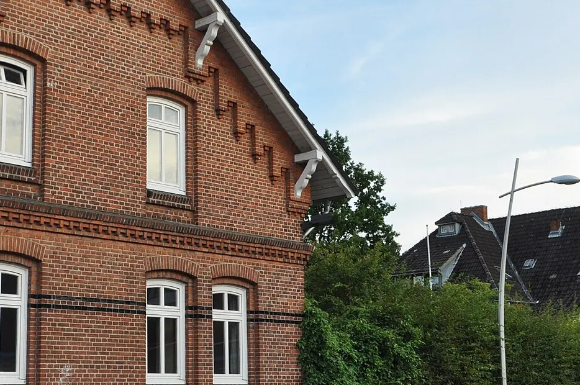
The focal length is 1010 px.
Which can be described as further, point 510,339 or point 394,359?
point 510,339

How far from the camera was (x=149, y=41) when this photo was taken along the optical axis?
1701cm

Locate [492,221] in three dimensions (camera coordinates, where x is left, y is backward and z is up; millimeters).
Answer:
(-11489, -59175, -1667)

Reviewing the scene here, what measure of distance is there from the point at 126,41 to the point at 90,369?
547 cm

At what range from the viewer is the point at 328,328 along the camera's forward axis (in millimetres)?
18670

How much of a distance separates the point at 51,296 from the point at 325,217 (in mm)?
12869

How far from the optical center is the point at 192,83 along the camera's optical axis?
58.0 feet

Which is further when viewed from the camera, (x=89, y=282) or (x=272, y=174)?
(x=272, y=174)

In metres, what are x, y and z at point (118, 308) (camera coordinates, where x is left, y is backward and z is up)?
(2.65, -15.43, -1.81)

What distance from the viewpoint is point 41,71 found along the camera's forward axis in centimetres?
1518

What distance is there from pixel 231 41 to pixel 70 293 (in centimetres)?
580

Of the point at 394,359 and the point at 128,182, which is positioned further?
the point at 394,359

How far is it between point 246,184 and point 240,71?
82.7 inches

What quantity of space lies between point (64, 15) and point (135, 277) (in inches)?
168

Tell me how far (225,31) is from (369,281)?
10.1 meters

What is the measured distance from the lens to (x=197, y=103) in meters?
17.7

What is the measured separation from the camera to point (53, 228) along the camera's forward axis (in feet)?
47.9

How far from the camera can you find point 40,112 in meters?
15.0

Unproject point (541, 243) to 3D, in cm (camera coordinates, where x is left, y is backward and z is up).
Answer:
(-1318, -5483, -269)

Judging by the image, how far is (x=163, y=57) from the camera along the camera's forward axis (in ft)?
56.4

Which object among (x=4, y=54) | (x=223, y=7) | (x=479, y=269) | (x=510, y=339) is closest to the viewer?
(x=4, y=54)

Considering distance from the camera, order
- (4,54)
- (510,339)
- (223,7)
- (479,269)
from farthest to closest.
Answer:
(479,269) > (510,339) > (223,7) > (4,54)

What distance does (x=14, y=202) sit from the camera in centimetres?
1400
